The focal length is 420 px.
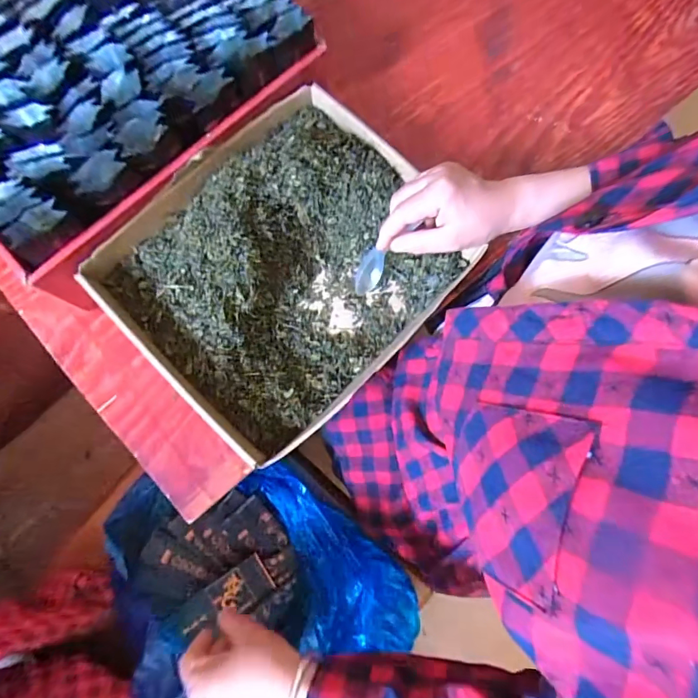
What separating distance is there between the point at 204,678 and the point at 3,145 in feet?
1.676

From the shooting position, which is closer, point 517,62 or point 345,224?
point 345,224

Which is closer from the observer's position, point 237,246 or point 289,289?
point 237,246

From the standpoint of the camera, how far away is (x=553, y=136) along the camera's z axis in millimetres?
551

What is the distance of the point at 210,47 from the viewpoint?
412 millimetres

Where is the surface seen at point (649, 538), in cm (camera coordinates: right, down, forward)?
(11.2, 7.1, 15.5)

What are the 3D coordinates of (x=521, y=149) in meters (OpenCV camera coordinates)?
(0.228, -0.264, 0.550)

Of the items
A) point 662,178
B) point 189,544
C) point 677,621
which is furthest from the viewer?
point 189,544

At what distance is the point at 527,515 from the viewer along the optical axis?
19.5 centimetres

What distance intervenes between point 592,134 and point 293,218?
41.8cm

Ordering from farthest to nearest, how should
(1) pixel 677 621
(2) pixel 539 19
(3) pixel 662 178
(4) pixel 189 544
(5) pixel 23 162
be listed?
(2) pixel 539 19 > (4) pixel 189 544 > (5) pixel 23 162 > (3) pixel 662 178 > (1) pixel 677 621

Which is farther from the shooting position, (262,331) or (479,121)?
(479,121)

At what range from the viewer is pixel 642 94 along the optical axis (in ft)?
1.862

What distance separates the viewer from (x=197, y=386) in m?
0.417

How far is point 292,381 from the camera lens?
44.7 cm

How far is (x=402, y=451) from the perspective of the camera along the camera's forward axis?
44.5 centimetres

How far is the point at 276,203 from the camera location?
1.464ft

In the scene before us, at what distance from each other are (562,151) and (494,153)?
3.48 inches

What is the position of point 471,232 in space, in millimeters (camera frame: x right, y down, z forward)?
(115, -110, 392)

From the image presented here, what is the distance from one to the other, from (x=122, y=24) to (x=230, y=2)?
11.5cm

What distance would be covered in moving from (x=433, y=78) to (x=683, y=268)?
0.496 m

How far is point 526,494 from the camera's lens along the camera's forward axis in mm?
199

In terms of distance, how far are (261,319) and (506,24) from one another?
547 millimetres
